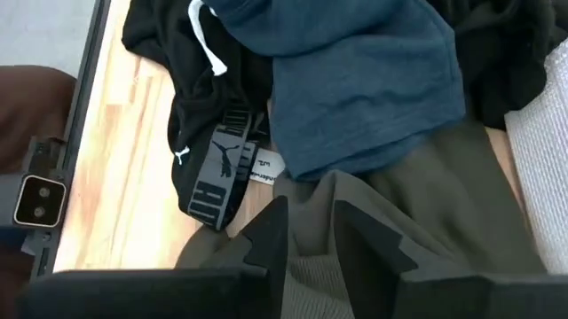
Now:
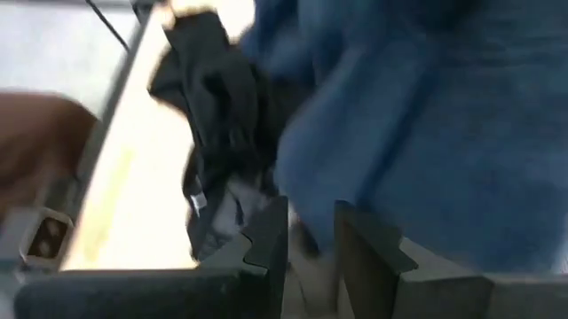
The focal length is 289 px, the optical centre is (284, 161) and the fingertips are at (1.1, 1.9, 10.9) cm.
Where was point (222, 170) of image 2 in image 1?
[206, 122]
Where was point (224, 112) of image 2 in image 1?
[203, 59]
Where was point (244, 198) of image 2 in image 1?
[230, 148]
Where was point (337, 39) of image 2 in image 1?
out of view
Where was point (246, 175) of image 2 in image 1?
[231, 125]
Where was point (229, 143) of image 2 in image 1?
[212, 93]
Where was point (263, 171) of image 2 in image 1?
[250, 120]
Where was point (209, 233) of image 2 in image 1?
[196, 187]
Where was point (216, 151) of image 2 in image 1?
[198, 102]
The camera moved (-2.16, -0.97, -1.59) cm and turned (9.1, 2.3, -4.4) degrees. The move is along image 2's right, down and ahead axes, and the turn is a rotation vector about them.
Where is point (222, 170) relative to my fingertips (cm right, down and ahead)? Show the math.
Same point in image 1: (206, 122)
Lens distortion: small
Corrected for the turn = (206, 122) rotated by (-9.1, -2.3, 4.4) degrees = (196, 162)
Shift in x = 196 - 222 = -26 px
Pixels from centre = 196 - 284 = -88 px
Depth = (focal length × move right - pixels from centre × move ahead) / shift = (289 × (-2.16) - (-88) × (-1.59)) / (-26) = (-624.24 - 139.92) / (-26) = -764.16 / (-26) = 29.4 cm
Right of the camera = (x - centre x) × depth / focal length = (222 - 284) × 29.4 / 289 = -6.3 cm
Down from the camera = (y - centre y) × depth / focal length = (170 - 161) × 29.4 / 289 = 0.9 cm
From the fingertips = (right, down, depth) - fingertips = (-6.3, 0.9, 29.4) - (1.1, 1.9, 10.9) = (-7.4, -1.0, 18.5) cm
Would the fingertips close on that exact spot? no
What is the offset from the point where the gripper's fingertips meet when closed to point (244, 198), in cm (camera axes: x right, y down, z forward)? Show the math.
Same point in image 1: (230, 148)
Lens distortion: small
Corrected for the turn = (230, 148) rotated by (-9.1, -2.3, 4.4) degrees = (217, 189)
Shift in x = 217 - 244 = -27 px
Pixels from centre = 217 - 284 = -67 px
Depth = (focal length × move right - pixels from centre × move ahead) / shift = (289 × (-2.16) - (-67) × (-1.59)) / (-27) = (-624.24 - 106.53) / (-27) = -730.77 / (-27) = 27.1 cm
Right of the camera = (x - centre x) × depth / focal length = (244 - 284) × 27.1 / 289 = -3.8 cm
Down from the camera = (y - centre y) × depth / focal length = (198 - 161) × 27.1 / 289 = 3.5 cm
From the fingertips = (right, down, depth) - fingertips = (-3.8, 3.5, 27.1) - (1.1, 1.9, 10.9) = (-4.9, 1.6, 16.2) cm
Would the fingertips close on that exact spot? no
